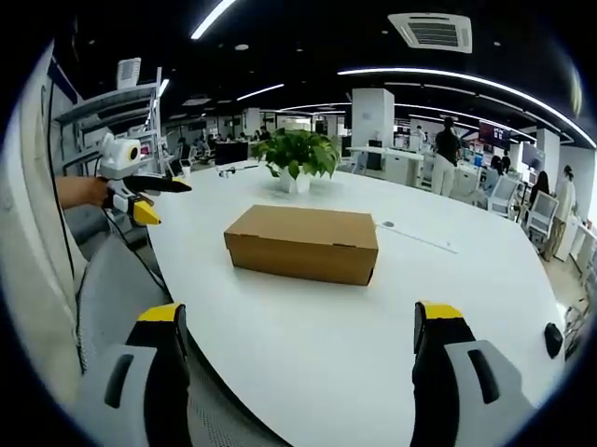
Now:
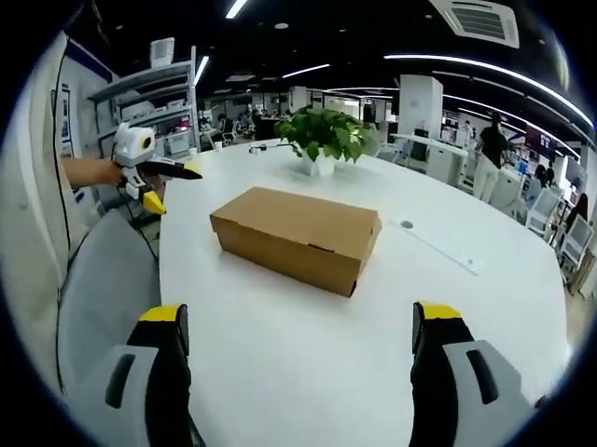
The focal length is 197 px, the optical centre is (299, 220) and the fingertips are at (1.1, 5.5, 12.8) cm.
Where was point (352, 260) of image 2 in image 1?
[371, 250]
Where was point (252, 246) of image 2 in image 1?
[267, 256]
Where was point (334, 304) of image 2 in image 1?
[352, 294]
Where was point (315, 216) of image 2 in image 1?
[325, 223]
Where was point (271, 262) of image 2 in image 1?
[286, 268]
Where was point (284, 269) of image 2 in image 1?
[299, 273]
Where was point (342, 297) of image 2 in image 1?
[360, 287]
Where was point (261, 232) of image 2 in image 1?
[284, 241]
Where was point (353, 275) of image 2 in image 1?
[370, 264]
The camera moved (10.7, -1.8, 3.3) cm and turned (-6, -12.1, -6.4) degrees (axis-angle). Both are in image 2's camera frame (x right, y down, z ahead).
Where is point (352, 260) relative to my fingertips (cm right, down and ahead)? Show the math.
Same point in image 1: (371, 250)
Lens distortion: small
Corrected for the turn = (371, 250) rotated by (6, 12.1, 6.4) degrees = (418, 242)
Parallax in x = 418 - 352 = 66 px
Pixels from centre = 418 - 299 = 119 px
Depth = (focal length * move right - pixels from centre * move ahead) / parallax = (197 * 10.7 - 119 * 3.3) / 66 = (2107.9 - 392.7) / 66 = 1715.2 / 66 = 26.0 cm
Right of the camera ≈ 7.4 cm
Down from the camera ≈ 5.5 cm
From the fingertips = (right, down, depth) - fingertips = (7.4, 5.5, 26.0) - (1.1, 5.5, 12.8) = (6.3, 0.0, 13.2) cm
If I closed now, would that point be between the fingertips? no
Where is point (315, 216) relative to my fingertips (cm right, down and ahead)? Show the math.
Same point in image 1: (325, 223)
Lens distortion: small
Corrected for the turn = (325, 223) rotated by (6, 12.1, 6.4) degrees = (370, 207)
Parallax in x = 370 - 315 = 55 px
Pixels from centre = 370 - 299 = 71 px
Depth = (focal length * move right - pixels from centre * move ahead) / parallax = (197 * 10.7 - 71 * 3.3) / 55 = (2107.9 - 234.3) / 55 = 1873.6 / 55 = 34.1 cm
Right of the camera = (x - centre x) * depth / focal length = (315 - 299) * 34.1 / 197 = 2.8 cm
Down from the camera = (y - centre y) * depth / focal length = (216 - 220) * 34.1 / 197 = -0.7 cm
From the fingertips = (right, down, depth) - fingertips = (2.8, -0.7, 34.1) - (1.1, 5.5, 12.8) = (1.7, -6.2, 21.3) cm
If I closed now, would that point be between the fingertips? no
